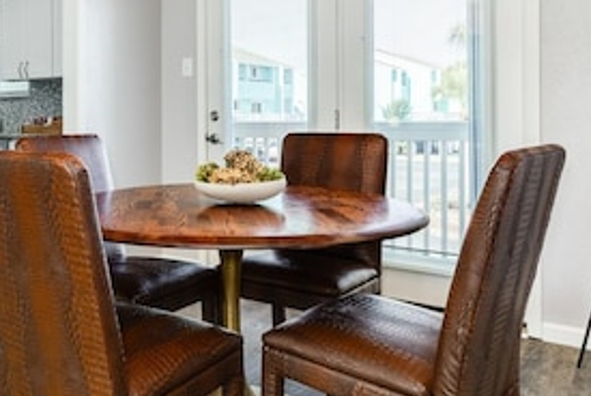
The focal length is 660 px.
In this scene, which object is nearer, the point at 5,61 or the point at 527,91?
the point at 527,91

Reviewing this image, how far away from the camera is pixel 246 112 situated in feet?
13.3

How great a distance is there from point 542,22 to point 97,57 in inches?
89.4

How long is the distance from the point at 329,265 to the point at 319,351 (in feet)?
2.44

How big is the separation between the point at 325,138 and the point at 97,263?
1.71 m

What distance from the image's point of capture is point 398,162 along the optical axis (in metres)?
3.64

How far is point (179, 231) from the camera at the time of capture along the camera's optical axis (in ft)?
5.21

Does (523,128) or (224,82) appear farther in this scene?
(224,82)

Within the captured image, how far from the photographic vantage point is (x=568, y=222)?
3267 millimetres

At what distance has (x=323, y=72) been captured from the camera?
373 cm

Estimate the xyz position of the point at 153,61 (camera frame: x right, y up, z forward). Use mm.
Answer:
(-910, 876, 4130)

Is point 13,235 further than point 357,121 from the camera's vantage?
No

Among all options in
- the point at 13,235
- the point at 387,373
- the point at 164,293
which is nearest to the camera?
the point at 13,235

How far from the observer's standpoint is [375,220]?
1863 mm

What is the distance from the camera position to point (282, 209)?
203 centimetres

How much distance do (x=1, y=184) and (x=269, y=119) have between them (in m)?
2.77

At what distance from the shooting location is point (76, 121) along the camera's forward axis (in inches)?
142

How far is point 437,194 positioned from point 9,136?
285 centimetres

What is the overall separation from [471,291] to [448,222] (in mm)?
2171

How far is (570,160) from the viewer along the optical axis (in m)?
3.22

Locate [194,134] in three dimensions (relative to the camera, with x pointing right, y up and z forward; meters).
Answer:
(-0.65, 0.41, 4.19)

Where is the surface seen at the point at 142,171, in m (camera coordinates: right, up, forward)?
(-0.97, 0.17, 4.12)

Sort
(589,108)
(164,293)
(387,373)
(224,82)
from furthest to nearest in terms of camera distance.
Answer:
(224,82)
(589,108)
(164,293)
(387,373)
